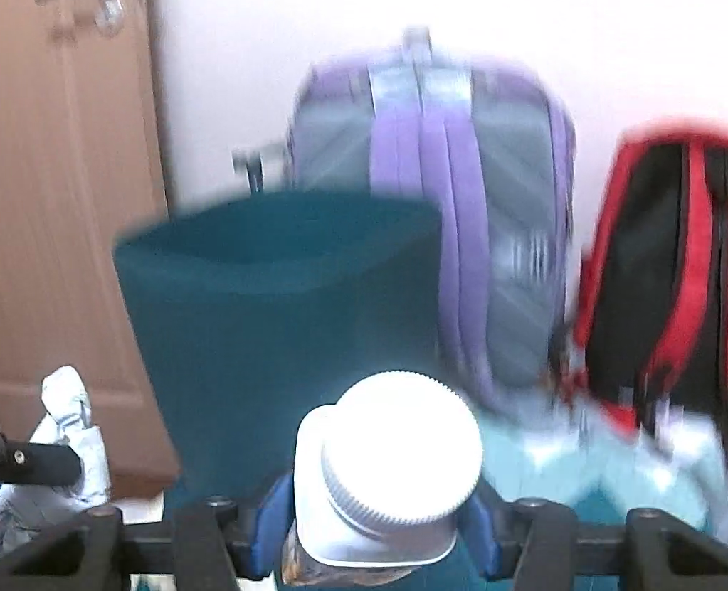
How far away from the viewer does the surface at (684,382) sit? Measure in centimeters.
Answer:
54.0
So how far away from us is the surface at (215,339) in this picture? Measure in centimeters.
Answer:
32.3
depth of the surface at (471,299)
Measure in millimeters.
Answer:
540
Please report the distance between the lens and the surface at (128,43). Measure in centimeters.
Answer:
69.4
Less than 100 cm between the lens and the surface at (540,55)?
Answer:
yes
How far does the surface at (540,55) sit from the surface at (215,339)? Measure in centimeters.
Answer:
54.0
